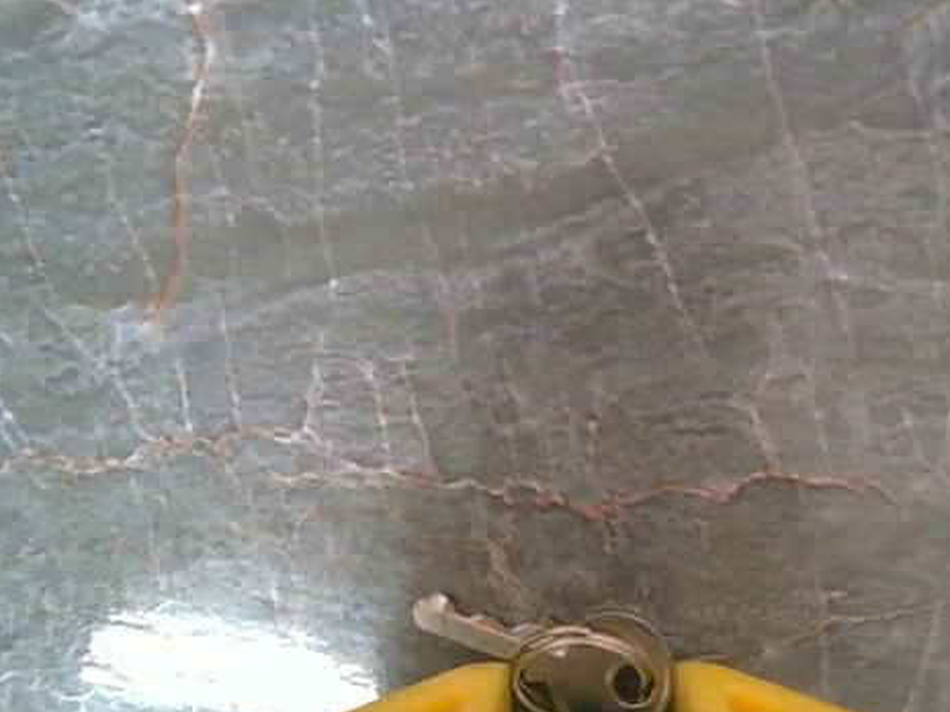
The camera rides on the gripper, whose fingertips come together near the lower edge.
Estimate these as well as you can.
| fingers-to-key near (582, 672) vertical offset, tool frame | Up 0.5 centimetres |
